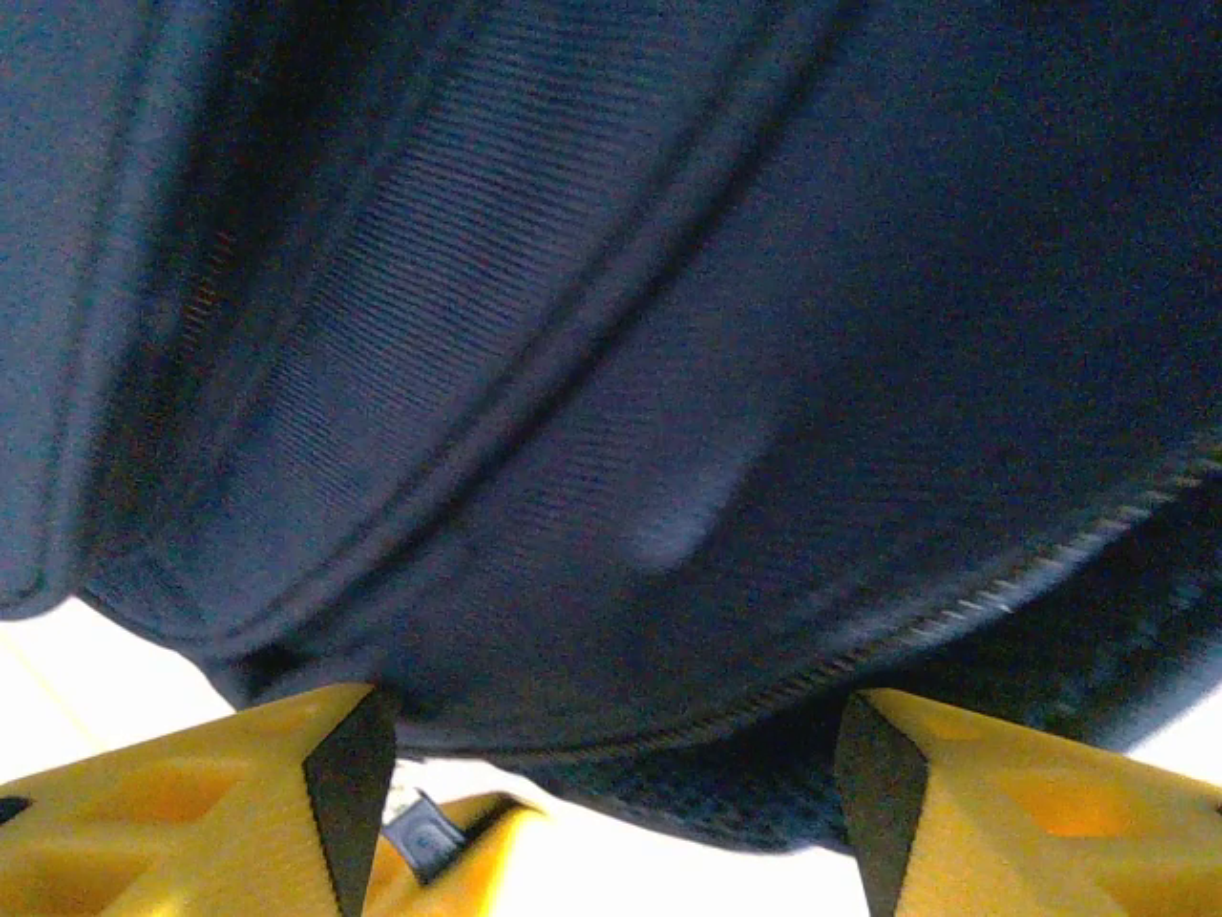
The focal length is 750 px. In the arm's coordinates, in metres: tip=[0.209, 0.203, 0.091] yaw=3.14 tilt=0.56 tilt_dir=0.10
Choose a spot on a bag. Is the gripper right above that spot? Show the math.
Bag: at (621, 381)
Spot straight below the gripper: (618, 726)
Error right in the picture ≈ 0.001 m
Error up in the picture ≈ 0.048 m
Picture right, in the arm's axes = (cos(yaw), sin(yaw)) = (cos(3.14), sin(3.14)) = (-1.000, 0.002)
Picture up, in the arm's axes = (-sin(yaw), cos(yaw)) = (-0.002, -1.000)
Move = error right × picture right + error up × picture up = 0.001 × (-1.000, 0.002) + 0.048 × (-0.002, -1.000) = (-0.001, -0.048) m
Goal = tip + move = (0.209, 0.203) + (-0.001, -0.048) = (0.208, 0.155) m
Length of the move = √((-0.001)² + (-0.048)²) = 0.048 m
Lined up (within 0.02 m)? 0.048 ≥ 0.02, so no
